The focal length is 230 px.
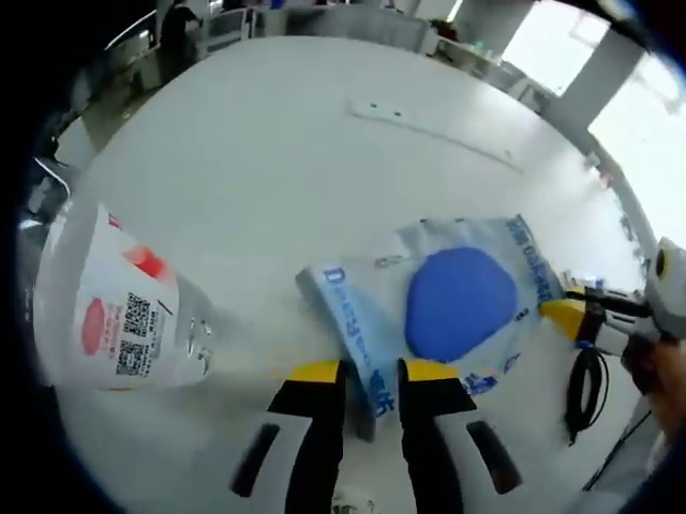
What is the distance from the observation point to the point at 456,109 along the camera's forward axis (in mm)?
320

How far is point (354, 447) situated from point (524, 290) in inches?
7.24

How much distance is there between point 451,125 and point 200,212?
0.34 meters

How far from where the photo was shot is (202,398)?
97mm

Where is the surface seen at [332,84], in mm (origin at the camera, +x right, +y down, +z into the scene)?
(-51, -278, 270)

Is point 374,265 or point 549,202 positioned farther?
point 549,202

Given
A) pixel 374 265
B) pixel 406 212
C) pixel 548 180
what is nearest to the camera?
pixel 374 265

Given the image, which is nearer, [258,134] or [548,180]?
[258,134]

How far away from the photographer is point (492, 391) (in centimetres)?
13.3

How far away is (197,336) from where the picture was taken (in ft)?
0.27

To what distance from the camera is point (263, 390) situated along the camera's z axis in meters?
0.11

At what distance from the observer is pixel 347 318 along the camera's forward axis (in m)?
0.12

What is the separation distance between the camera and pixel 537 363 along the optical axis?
15.3 centimetres

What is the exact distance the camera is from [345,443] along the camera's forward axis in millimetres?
107

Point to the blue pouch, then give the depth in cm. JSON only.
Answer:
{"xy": [445, 311], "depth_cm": 14.2}

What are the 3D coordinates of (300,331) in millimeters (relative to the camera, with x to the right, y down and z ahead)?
(-40, 42, 131)

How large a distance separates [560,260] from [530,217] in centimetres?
7.3

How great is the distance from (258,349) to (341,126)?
230 mm
